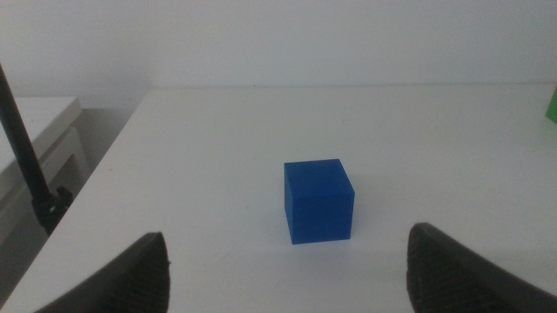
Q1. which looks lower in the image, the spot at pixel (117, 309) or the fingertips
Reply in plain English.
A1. The spot at pixel (117, 309) is lower in the image.

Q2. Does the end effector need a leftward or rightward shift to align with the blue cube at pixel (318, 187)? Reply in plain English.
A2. The blue cube at pixel (318, 187) lies to the gripper's right.

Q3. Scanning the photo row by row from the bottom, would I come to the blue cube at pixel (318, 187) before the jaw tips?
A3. No.

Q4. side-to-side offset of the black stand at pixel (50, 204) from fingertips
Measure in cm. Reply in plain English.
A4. Taken left-right from the claw, the black stand at pixel (50, 204) is located 27.1 cm left.

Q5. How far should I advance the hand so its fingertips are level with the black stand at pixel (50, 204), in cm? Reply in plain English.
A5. Ignoring sideways offset, the black stand at pixel (50, 204) is ahead of the fingertips along the gripper's axis by 31.5 cm.

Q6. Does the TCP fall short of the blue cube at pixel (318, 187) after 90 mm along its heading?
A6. yes

